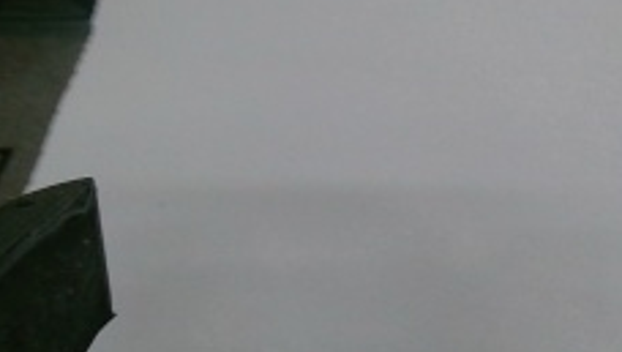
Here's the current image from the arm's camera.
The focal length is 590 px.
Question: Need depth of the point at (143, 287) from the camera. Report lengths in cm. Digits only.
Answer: 14.8

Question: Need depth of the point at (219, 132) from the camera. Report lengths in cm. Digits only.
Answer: 18.1

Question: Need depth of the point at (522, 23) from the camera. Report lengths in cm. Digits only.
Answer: 21.5

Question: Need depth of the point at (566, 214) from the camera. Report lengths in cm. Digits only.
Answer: 16.1

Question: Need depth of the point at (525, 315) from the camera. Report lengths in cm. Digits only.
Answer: 14.2

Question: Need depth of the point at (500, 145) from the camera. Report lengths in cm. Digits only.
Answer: 17.7

